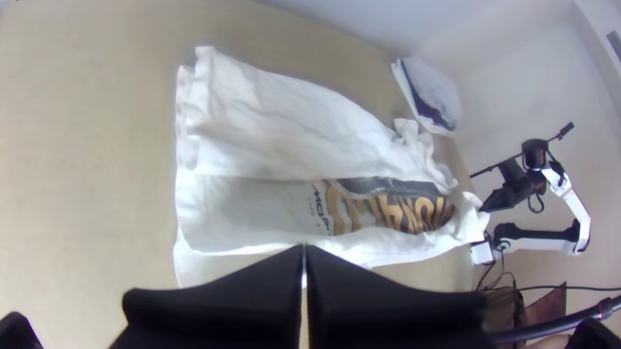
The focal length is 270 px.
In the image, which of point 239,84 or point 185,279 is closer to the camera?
point 185,279

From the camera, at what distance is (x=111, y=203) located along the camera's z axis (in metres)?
0.172

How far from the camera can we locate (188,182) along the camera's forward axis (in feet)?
0.739

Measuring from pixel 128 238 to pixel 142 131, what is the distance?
101mm

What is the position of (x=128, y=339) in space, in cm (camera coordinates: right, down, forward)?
(-3.4, 3.1, 3.4)

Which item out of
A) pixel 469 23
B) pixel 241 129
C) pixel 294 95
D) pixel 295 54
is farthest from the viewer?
pixel 469 23

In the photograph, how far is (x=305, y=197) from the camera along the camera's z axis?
307mm

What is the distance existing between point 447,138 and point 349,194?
2.126ft

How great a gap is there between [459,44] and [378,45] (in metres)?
0.558

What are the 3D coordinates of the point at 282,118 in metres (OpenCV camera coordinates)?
(-0.036, -0.073, 0.339)

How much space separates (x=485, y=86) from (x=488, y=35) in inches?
21.82

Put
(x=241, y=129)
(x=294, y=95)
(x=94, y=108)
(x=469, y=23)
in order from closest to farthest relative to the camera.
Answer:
(x=94, y=108), (x=241, y=129), (x=294, y=95), (x=469, y=23)

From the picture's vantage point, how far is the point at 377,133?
1.456 feet

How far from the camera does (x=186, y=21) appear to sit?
0.297 m

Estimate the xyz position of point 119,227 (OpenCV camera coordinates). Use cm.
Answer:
(-15.4, 4.1, 17.1)

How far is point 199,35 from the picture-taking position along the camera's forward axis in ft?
0.994

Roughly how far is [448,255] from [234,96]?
0.524 metres

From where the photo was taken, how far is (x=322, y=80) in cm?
44.4

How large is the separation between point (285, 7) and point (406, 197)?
63.5cm

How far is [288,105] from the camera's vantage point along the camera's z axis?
350 mm

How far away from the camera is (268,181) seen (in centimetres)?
28.3
